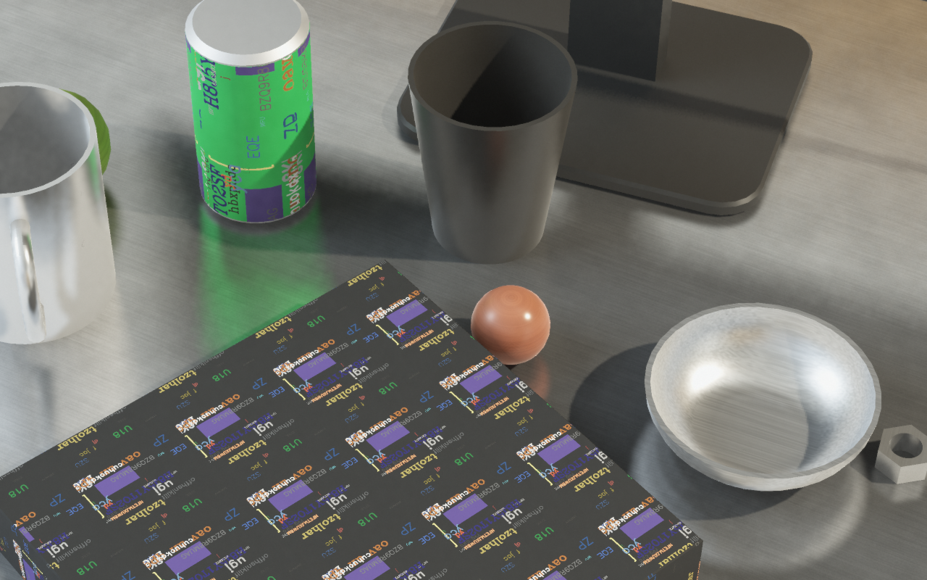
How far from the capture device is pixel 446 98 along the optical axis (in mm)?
1248

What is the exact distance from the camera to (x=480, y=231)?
1.24 meters

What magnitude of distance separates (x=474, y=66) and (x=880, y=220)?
24.7cm

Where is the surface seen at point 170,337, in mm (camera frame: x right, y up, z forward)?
(-156, -25, 1215)

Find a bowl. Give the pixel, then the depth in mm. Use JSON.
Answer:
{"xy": [762, 396], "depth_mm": 1186}

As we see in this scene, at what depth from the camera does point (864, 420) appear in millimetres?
1150

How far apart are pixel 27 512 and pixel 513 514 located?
0.23 m

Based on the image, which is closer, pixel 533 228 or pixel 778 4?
pixel 533 228

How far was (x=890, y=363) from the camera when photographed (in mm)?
1208

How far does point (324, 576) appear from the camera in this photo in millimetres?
1052

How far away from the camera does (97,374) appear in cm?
119.6

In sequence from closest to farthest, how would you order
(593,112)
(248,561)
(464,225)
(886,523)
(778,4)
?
(248,561) < (886,523) < (464,225) < (593,112) < (778,4)

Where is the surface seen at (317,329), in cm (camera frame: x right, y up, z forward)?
(-7.4, -2.0, 116.2)

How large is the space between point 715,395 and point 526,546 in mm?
170

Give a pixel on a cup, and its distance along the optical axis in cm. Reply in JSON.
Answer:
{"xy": [490, 165], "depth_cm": 119.1}

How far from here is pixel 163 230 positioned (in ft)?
4.17

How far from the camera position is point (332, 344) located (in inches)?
45.48

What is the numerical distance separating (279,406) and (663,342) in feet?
0.66
